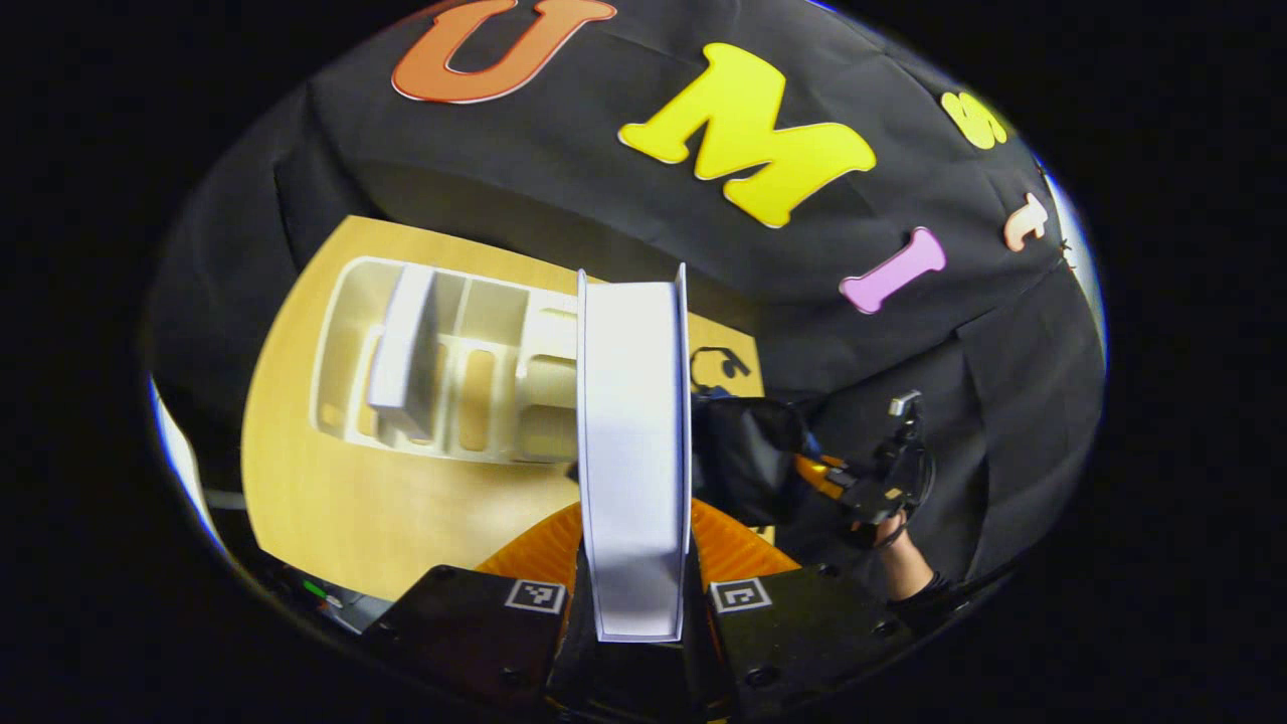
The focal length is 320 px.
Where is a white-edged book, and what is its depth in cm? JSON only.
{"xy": [633, 443], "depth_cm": 10.2}
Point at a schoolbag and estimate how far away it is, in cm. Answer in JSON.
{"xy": [744, 451], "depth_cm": 47.1}
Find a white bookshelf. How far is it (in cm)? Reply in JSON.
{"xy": [442, 371], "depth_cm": 44.4}
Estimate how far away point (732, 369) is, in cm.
82.2
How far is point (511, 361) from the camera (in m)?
0.513
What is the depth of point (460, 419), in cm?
44.6
